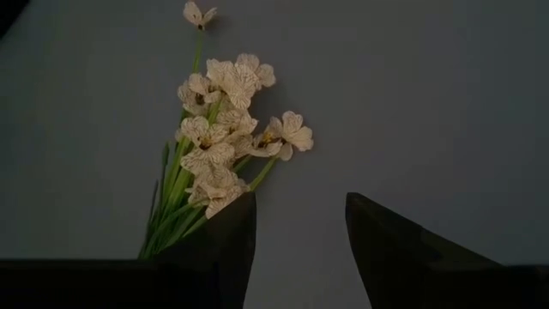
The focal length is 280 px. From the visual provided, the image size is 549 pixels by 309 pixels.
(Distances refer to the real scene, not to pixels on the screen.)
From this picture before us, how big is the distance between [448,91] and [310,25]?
102mm

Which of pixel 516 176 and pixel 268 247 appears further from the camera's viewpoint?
pixel 268 247

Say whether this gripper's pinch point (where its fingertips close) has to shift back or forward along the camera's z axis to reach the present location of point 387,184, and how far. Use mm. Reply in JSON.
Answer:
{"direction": "forward", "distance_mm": 61}

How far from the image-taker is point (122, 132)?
0.261 meters

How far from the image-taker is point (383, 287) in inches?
3.01

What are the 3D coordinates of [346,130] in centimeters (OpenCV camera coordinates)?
(4.5, -1.6, 18.4)

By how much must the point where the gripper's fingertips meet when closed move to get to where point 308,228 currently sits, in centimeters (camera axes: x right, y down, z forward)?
(1.0, 3.0, 7.7)

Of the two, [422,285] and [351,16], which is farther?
[351,16]

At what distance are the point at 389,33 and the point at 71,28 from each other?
0.335 metres

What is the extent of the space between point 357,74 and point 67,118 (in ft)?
0.978

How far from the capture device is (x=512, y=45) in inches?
6.09

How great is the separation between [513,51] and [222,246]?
188mm

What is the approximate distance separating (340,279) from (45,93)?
14.36 inches

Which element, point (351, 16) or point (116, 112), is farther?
point (116, 112)

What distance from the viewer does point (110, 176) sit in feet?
0.858

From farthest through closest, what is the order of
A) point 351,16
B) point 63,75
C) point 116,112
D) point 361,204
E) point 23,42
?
point 23,42
point 63,75
point 116,112
point 351,16
point 361,204

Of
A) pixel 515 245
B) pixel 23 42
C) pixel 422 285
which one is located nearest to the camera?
pixel 422 285

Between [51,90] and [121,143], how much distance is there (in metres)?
0.136

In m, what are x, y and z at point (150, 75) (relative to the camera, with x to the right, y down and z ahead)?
(-0.116, -0.073, 0.255)

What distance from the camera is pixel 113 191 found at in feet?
0.845

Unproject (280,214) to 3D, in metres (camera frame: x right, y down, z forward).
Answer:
(0.002, 0.041, 0.194)

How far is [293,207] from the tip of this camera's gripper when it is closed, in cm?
8.4

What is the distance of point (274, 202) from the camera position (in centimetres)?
19.7

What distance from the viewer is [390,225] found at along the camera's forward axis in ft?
0.253

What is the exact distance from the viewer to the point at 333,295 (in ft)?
0.575

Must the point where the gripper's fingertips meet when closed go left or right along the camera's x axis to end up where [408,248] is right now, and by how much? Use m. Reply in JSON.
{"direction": "right", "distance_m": 0.020}

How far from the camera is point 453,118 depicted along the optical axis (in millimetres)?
162
